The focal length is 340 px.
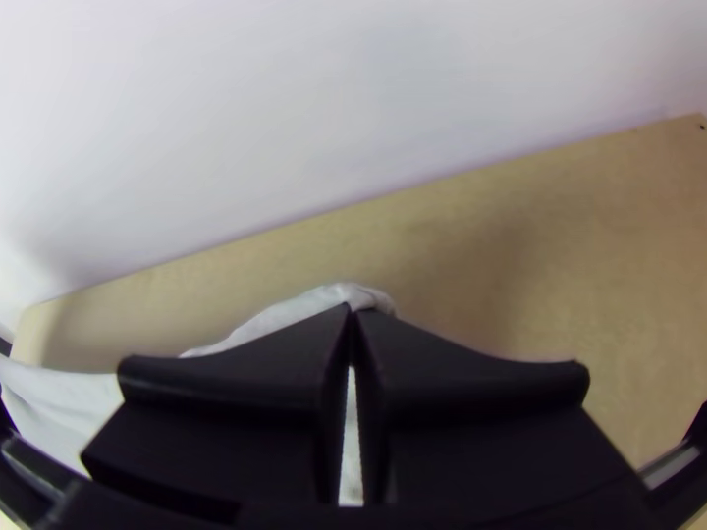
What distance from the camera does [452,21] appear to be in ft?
0.55

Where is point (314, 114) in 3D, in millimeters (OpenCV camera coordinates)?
(-28, -108, 225)

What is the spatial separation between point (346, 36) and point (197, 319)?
246mm

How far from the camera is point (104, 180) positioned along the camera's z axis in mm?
253

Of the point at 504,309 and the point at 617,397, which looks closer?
the point at 617,397

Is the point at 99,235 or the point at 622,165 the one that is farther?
the point at 99,235

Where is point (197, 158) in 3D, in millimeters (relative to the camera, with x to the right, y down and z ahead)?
(-130, -85, 248)

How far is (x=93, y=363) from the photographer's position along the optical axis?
0.29m

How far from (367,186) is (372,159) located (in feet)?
0.10

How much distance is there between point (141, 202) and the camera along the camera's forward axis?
28.2cm

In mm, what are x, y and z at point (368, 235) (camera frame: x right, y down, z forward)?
(11, -22, 243)

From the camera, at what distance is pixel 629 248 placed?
157mm

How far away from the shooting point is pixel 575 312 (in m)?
0.16

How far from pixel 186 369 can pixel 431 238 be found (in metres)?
0.20

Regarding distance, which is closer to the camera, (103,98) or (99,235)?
(103,98)

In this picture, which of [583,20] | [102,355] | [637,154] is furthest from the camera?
[102,355]

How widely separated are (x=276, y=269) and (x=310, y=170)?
0.09 metres

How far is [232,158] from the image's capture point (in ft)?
0.82

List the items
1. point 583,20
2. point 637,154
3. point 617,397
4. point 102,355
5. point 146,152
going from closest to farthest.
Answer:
1. point 617,397
2. point 583,20
3. point 637,154
4. point 146,152
5. point 102,355

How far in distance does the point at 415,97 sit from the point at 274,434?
233 mm

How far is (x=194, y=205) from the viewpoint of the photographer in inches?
11.48

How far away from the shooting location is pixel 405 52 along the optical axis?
0.19 m

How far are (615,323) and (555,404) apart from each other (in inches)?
6.10
